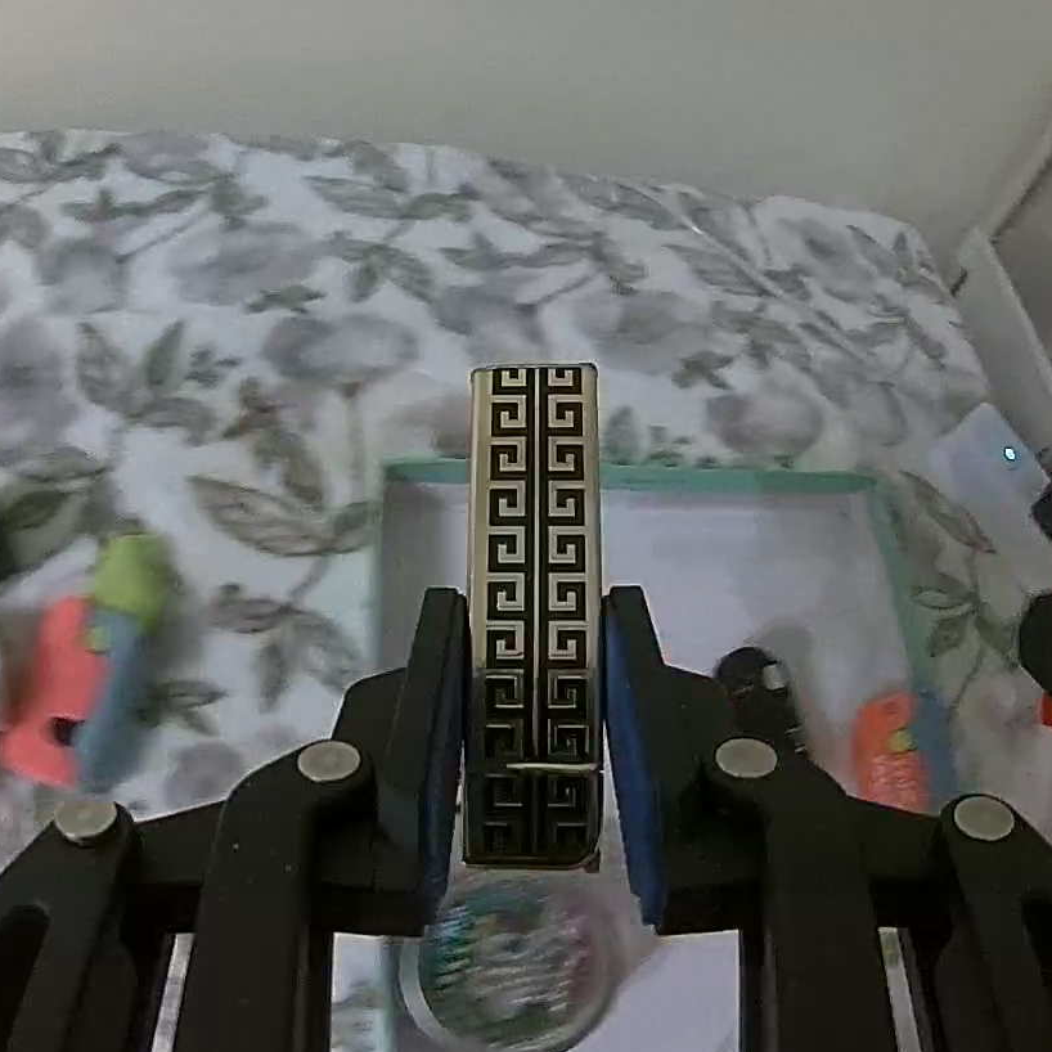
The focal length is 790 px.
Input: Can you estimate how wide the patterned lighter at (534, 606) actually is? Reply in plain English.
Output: I'd estimate 1.9 cm.
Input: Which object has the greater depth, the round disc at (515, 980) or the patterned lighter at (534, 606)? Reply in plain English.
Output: The round disc is farther.
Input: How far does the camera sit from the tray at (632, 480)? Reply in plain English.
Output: Around 33.0 cm.
